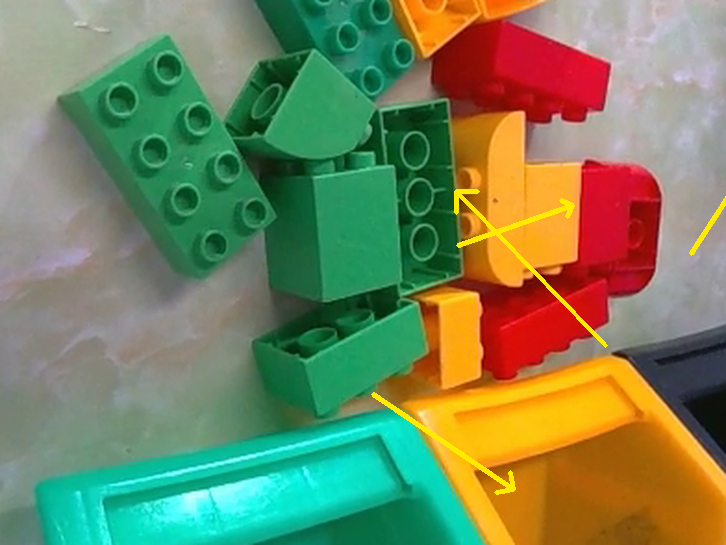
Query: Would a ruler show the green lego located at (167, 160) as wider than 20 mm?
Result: Yes
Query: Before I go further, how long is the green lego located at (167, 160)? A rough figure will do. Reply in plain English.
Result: 62 mm end to end.
